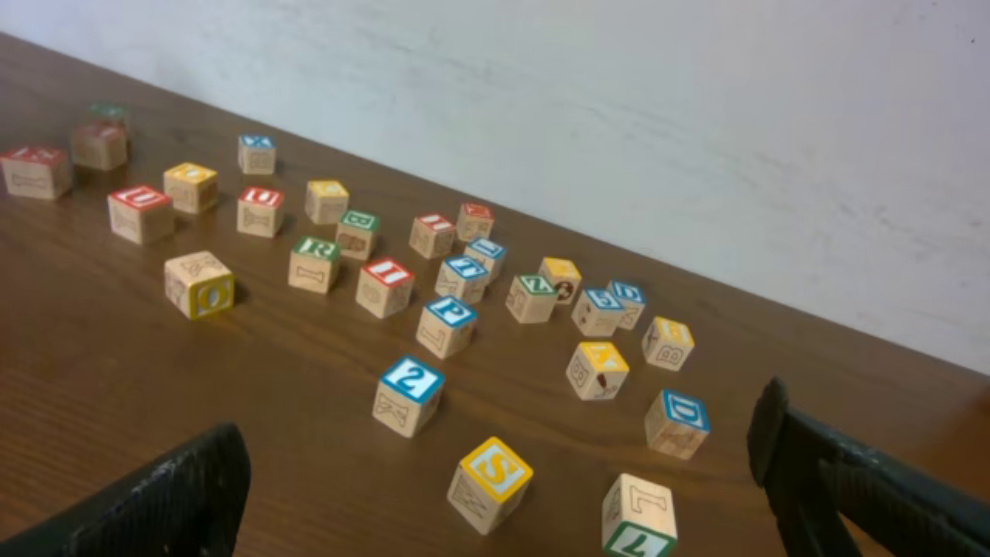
**Question:** If the gripper slid straight sideways into the cube at (x=197, y=276), which side of the cube at (x=197, y=276), as the camera sees it, would not take the hit, right or left?
**Answer:** left

**Question:** If the image were flipped left-to-right, on which side of the cube at (x=197, y=276) would the butterfly block at (x=449, y=319) be, right or left?
**Answer:** left

